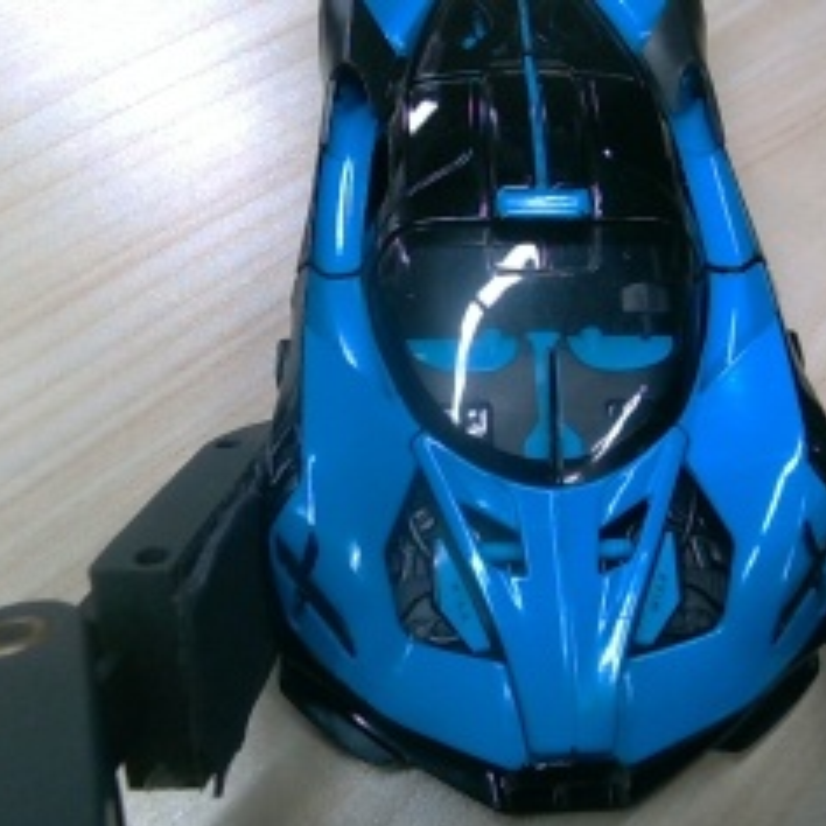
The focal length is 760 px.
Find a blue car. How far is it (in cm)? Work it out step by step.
Location: (558, 537)
Edge pixels: (278, 406), (817, 406)
Size in the image = 817 − 278 = 539 px
Physical size ≈ 5.8 cm
Depth = focal length × physical size ÷ size in the image = 760 × 5.8 ÷ 539 = 8.2 cm
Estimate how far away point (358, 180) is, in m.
0.10
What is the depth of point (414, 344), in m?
0.08
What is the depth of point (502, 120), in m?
0.09
